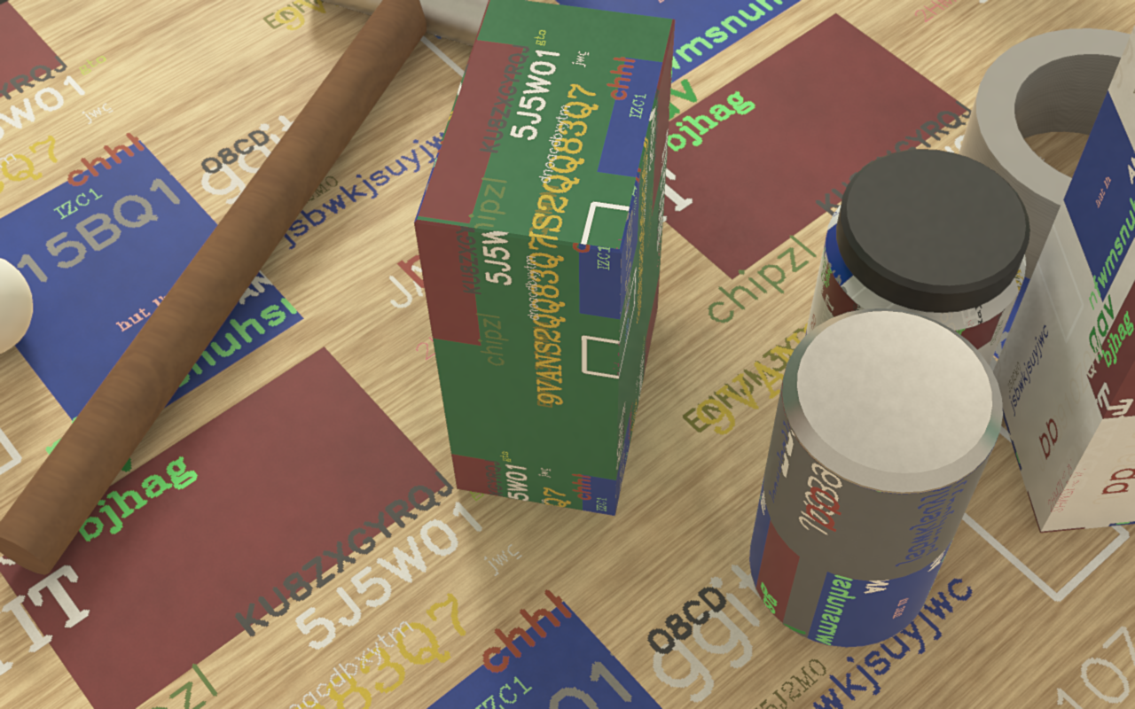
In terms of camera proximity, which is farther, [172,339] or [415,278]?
[415,278]

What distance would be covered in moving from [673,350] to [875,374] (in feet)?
0.53

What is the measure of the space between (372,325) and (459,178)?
18.1cm

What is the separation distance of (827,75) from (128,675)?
15.93 inches

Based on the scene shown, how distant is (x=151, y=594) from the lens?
1.756 feet

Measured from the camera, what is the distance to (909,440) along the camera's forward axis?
426 millimetres

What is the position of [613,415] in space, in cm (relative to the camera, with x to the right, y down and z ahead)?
(1.5, 2.1, 49.1)

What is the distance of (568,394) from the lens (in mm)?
486

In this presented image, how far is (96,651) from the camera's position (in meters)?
0.52

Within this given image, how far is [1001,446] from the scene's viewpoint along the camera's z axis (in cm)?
56.5

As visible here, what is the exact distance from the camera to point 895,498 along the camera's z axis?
42.4 centimetres

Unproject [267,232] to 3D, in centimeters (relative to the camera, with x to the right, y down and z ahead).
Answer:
(-12.5, -5.1, 60.6)

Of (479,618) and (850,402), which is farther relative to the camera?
(479,618)

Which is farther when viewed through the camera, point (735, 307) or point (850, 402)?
point (735, 307)

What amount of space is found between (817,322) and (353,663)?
21.2 cm

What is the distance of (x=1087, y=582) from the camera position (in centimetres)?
53.2

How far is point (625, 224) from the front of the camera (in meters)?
0.42
